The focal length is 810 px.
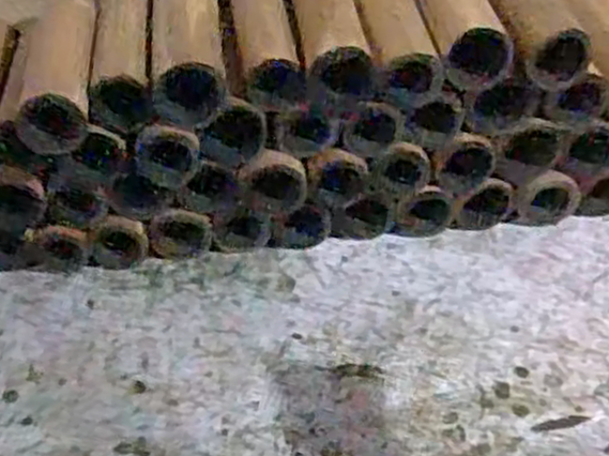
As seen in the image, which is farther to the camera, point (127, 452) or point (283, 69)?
point (283, 69)

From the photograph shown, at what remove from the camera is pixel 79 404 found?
0.615m

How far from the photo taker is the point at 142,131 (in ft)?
2.159

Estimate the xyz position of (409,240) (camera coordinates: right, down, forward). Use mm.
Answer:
(96, 13, 765)

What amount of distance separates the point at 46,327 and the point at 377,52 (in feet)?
1.164

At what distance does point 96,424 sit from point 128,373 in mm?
54

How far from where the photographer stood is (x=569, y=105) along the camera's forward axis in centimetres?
70.5

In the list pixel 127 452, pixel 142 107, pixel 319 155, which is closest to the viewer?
pixel 127 452

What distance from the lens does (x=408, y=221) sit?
0.761 m

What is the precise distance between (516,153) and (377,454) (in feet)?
0.985

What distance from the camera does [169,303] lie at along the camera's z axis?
0.701m

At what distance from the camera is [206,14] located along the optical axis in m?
0.703

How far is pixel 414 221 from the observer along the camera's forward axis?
2.504ft

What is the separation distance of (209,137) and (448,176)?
21.6cm

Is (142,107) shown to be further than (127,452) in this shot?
Yes

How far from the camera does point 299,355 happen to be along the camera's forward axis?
0.654m

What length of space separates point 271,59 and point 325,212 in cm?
15.4

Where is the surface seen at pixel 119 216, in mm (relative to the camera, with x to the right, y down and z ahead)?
(-164, -9, 711)

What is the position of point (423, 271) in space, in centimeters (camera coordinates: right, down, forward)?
(10.4, 4.0, 72.6)

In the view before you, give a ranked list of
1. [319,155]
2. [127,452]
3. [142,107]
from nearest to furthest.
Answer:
[127,452]
[142,107]
[319,155]

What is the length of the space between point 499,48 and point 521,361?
0.244 meters

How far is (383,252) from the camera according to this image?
0.749m

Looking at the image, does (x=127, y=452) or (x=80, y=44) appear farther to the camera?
(x=80, y=44)
